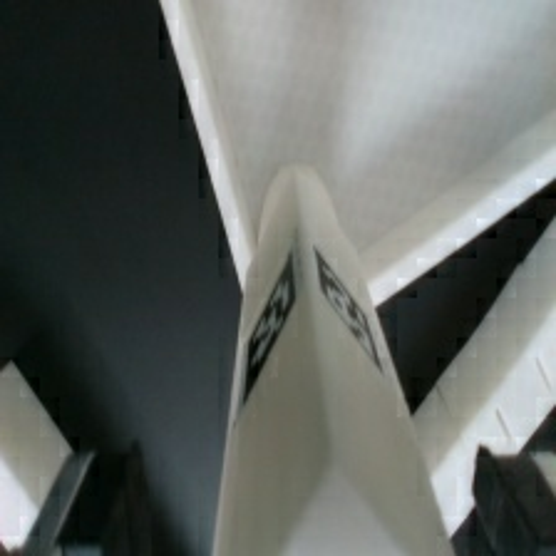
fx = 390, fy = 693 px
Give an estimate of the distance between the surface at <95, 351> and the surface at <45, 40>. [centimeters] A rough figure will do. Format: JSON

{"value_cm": 8}

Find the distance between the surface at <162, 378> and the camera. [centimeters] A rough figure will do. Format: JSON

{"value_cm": 20}

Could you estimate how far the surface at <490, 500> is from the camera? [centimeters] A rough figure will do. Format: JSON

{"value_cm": 8}

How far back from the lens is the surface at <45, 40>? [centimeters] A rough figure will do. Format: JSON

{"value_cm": 17}

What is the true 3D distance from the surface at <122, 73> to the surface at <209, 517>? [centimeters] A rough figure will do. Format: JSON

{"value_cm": 13}

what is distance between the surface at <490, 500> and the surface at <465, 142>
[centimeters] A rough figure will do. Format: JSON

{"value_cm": 12}

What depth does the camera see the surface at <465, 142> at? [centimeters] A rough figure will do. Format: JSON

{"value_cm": 18}

